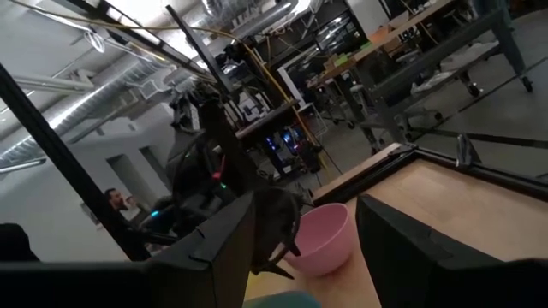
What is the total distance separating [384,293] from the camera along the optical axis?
0.266ft

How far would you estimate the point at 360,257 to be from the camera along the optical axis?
1.531 ft

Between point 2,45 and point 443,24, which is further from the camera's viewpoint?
point 443,24

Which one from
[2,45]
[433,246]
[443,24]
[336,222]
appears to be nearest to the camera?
[433,246]

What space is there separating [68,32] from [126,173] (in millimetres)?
2347

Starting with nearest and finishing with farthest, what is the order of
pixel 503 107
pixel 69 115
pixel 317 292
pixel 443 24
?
pixel 317 292, pixel 503 107, pixel 443 24, pixel 69 115

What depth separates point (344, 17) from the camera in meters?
4.774

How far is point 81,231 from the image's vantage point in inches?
149.43

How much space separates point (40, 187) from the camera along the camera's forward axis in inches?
145.42

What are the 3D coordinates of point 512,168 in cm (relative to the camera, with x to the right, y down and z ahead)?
(127.3, 7.0, 148.8)

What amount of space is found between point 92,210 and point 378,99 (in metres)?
1.934

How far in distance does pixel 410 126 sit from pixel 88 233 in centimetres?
431.1

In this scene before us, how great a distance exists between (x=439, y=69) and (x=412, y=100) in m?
0.365

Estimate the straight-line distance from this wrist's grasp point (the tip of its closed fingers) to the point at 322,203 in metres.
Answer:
0.649

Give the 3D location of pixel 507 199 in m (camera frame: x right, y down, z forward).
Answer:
(0.330, 0.064, 0.394)

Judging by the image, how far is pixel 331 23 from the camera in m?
4.791

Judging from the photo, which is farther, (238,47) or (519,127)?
(519,127)

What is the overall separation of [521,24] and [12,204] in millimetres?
7244

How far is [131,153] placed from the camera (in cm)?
460.4

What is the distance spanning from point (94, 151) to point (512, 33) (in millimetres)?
5258

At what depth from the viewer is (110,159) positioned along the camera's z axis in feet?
14.654

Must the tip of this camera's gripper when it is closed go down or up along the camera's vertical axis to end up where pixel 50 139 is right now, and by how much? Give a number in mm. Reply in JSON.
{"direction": "up", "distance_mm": 53}

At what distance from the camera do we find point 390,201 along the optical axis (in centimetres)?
56.6

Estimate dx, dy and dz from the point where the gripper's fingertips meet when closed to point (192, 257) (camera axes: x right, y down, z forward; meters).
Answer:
(-0.028, 0.003, -0.050)

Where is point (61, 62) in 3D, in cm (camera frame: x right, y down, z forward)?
(-238.7, -103.4, 306.0)

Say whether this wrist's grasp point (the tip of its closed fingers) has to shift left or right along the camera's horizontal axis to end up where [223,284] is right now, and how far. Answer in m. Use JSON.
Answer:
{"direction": "left", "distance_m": 0.023}

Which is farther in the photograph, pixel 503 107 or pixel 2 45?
pixel 2 45
